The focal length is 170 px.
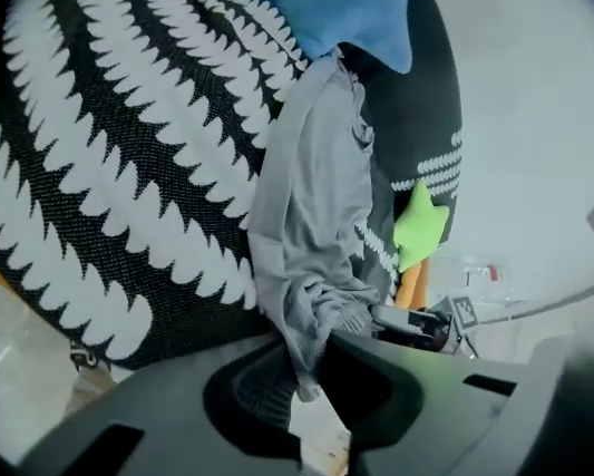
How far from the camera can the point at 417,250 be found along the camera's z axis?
1.896 ft

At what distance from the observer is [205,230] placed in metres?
0.117

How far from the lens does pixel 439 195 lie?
534mm

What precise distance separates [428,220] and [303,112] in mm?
608

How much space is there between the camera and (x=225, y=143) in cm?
11.5

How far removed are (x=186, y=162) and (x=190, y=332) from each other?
13.4cm

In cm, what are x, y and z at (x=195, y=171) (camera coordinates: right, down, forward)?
(-7.1, -4.7, 10.5)

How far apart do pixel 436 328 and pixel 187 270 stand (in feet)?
1.012

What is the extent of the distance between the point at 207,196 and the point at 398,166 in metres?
0.584

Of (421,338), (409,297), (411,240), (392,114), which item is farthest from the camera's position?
(409,297)

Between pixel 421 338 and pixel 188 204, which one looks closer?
pixel 188 204

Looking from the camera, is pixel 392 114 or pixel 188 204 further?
pixel 392 114

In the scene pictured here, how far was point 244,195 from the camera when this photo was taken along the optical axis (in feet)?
0.475

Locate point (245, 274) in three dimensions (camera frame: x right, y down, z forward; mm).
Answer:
(-46, 32, 144)

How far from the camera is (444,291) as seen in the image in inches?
39.29

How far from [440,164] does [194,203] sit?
0.672 meters

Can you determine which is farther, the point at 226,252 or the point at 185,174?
the point at 226,252

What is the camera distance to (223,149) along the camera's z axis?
0.378 ft

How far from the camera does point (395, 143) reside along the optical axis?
42.0cm

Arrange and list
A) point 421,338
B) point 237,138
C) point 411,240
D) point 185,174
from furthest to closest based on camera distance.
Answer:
point 411,240 > point 421,338 > point 237,138 > point 185,174

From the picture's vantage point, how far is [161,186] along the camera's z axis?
0.297 feet

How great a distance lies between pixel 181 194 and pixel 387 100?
490 millimetres

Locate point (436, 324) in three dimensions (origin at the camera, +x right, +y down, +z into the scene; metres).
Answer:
(0.203, 0.127, 0.181)
